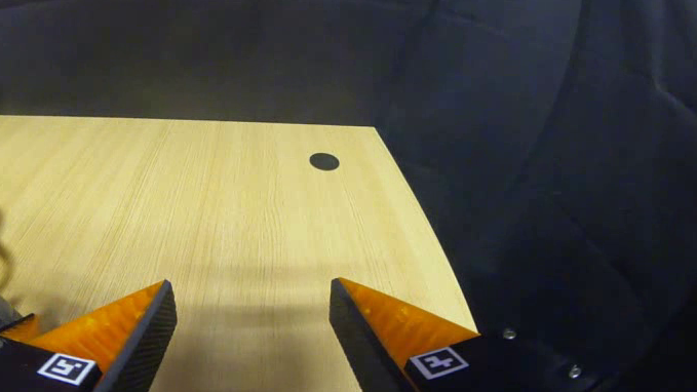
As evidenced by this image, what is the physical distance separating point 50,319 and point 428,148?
76.8 cm

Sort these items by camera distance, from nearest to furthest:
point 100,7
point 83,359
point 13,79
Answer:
point 83,359
point 100,7
point 13,79

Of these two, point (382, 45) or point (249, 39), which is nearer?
point (249, 39)

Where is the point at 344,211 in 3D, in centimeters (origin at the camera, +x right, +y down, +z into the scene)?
(-0.5, 2.6, 47.1)

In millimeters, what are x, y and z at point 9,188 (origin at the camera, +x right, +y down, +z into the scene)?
(-527, 16, 320)

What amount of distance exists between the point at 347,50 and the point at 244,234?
392 mm

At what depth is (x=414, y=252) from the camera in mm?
438

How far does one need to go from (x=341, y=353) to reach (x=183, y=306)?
172mm

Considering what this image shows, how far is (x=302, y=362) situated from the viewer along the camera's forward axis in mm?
288

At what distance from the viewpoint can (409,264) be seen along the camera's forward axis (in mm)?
420

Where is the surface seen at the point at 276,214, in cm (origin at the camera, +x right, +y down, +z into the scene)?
(-9.5, 3.0, 43.7)

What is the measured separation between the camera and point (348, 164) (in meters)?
0.565

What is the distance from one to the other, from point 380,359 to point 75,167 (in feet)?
1.825

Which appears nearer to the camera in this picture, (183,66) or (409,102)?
(183,66)

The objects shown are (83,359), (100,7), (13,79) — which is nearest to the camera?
(83,359)

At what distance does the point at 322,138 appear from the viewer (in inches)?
24.35

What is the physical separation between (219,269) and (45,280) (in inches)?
8.44

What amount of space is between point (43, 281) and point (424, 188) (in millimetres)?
766

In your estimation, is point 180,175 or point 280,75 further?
point 280,75

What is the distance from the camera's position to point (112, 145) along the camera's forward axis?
47.1 centimetres

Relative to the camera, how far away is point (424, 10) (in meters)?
0.492

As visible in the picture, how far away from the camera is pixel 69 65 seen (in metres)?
0.407

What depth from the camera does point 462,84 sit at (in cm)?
63.0
